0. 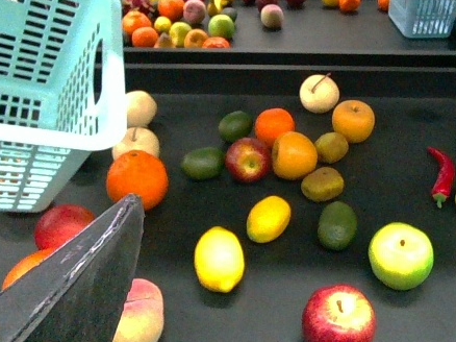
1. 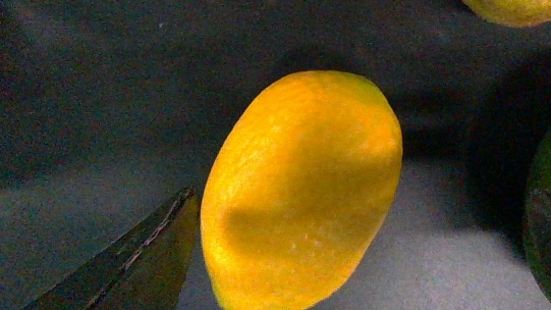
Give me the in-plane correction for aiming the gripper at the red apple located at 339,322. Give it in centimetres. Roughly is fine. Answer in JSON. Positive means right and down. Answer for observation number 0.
{"right_cm": 6, "down_cm": 35}

